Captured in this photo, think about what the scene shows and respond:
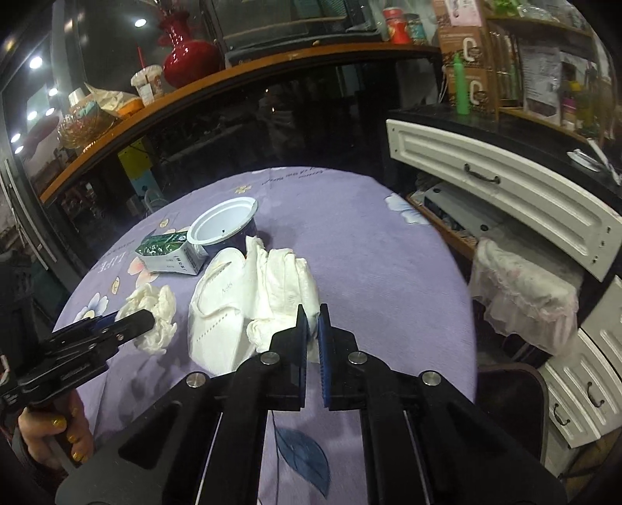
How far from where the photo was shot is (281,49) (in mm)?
527

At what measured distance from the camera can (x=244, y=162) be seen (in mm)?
1677

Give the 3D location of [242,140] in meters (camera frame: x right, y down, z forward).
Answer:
(-0.558, -0.895, 1.726)

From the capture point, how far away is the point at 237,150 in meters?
1.66

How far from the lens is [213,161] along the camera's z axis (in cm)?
153.3

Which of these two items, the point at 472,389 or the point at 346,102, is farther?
the point at 346,102

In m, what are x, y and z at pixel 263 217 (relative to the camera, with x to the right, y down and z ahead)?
(-0.073, -0.050, 0.356)

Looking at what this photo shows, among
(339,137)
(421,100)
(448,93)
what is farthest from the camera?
(339,137)

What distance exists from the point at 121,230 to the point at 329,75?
1.79 m

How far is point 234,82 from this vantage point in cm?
52.8

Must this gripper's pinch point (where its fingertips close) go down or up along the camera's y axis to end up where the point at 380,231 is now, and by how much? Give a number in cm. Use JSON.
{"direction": "up", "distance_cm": 5.9}

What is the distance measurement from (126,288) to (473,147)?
0.78 m

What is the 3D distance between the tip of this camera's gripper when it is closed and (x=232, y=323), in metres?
0.08

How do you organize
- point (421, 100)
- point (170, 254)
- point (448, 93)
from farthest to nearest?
point (421, 100), point (448, 93), point (170, 254)

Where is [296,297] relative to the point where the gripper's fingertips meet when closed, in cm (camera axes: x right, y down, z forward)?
(-1.0, -1.0, 0.5)

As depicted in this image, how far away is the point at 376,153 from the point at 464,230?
0.94 m

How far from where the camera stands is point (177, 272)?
290 millimetres

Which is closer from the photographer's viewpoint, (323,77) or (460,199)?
(460,199)

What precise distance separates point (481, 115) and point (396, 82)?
0.71 metres

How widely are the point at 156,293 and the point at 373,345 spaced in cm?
19.6

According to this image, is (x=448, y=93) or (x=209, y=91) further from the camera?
(x=448, y=93)

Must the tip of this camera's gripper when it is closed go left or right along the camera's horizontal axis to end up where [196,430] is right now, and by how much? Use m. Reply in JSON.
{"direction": "left", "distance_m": 0.033}

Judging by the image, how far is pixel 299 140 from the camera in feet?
5.30

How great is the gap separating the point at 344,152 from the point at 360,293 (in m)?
1.47

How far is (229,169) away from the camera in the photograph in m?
1.60

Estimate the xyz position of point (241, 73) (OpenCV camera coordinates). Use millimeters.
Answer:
(-184, -469, 483)

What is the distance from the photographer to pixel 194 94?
478mm
